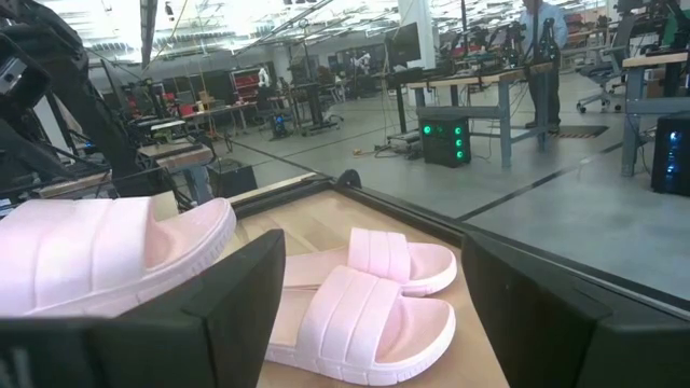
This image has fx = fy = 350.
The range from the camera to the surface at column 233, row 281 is 0.07 m.
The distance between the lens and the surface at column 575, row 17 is 3.84 m.
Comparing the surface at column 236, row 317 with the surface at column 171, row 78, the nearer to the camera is the surface at column 236, row 317.
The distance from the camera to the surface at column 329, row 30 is 4.89 m.
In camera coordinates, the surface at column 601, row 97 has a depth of 4.50 m.
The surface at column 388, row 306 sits 0.32 m from the camera.
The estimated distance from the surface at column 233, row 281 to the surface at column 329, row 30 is 5.34 m.
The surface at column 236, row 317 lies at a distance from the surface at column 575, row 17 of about 4.98 m.
